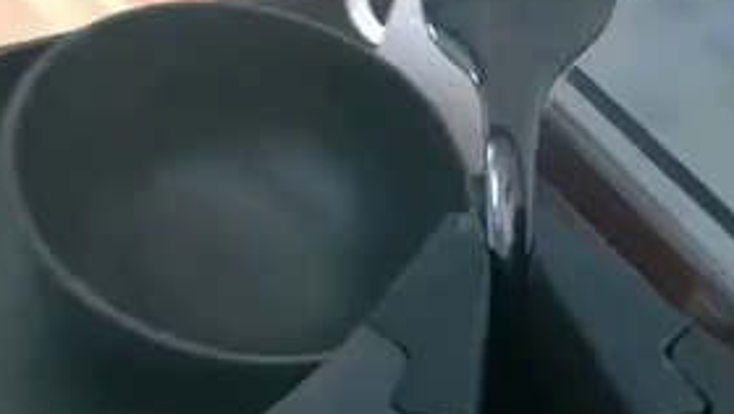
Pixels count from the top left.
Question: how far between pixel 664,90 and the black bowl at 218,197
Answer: Around 1999 mm

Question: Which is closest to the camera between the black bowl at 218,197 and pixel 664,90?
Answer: The black bowl at 218,197

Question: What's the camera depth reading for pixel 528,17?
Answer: Around 99 mm

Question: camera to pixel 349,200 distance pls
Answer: Around 329 mm

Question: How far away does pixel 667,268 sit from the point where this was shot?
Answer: Around 399 mm

